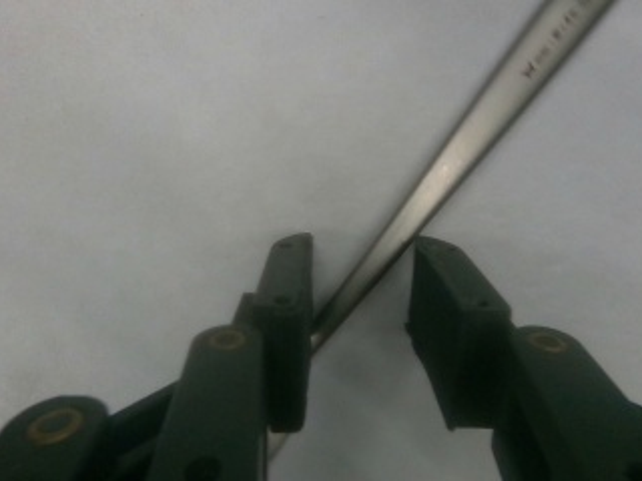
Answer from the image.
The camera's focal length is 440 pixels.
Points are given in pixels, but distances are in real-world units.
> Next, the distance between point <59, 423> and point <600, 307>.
~120 millimetres
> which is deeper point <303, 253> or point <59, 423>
point <303, 253>
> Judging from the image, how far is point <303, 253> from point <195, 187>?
~41 millimetres
